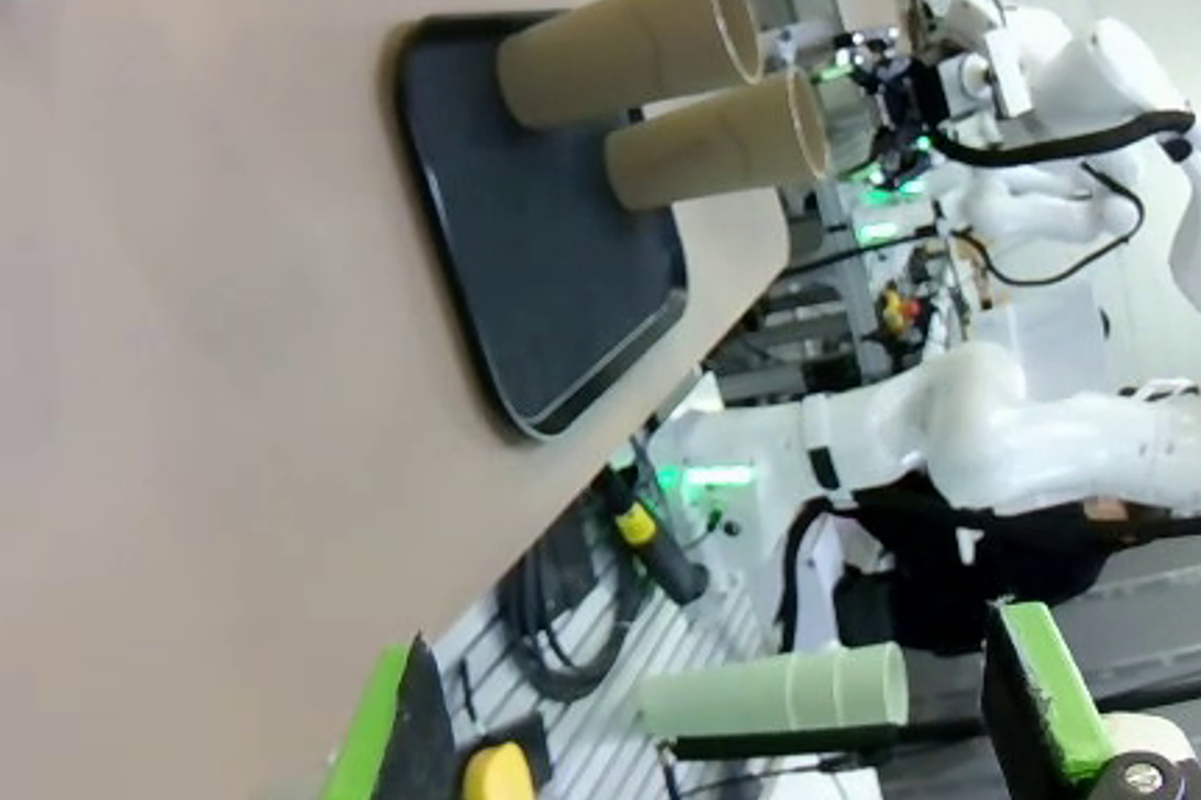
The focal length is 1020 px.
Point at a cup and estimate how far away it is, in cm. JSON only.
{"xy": [675, 34], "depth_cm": 59.3}
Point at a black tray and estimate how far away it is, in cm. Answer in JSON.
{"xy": [564, 280], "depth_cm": 68.0}
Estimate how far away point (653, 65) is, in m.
0.609
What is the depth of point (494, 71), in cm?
65.2
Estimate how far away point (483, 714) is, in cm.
72.0
